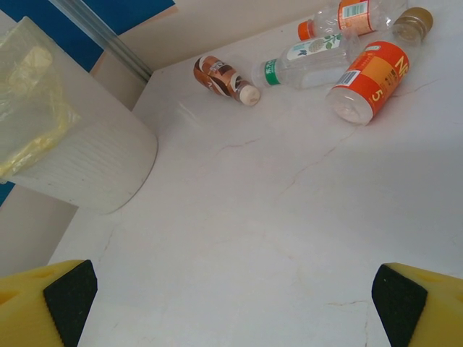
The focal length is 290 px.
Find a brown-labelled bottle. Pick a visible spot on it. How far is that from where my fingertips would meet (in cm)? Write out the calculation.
Where the fingertips would meet: pixel (234, 275), depth ≈ 9.4 cm
Brown-labelled bottle: pixel (221, 76), depth ≈ 50.9 cm
Forward = object depth − fingertip depth = 50.9 − 9.4 = 41.5 cm
Right of the fingertips ≈ -1.8 cm
Down from the fingertips ≈ -20.8 cm
Distance = √(forward² + right² + down²) = √(41.5² + (-1.8)² + (-20.8)²) = 46.5 cm
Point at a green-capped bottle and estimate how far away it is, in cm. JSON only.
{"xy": [311, 59], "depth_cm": 39.0}
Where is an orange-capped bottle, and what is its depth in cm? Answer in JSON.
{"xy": [347, 16], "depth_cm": 39.6}
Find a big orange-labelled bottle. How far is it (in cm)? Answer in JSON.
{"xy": [369, 80], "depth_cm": 30.9}
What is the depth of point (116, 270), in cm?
48.5
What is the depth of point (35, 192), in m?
0.668
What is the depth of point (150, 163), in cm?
57.9
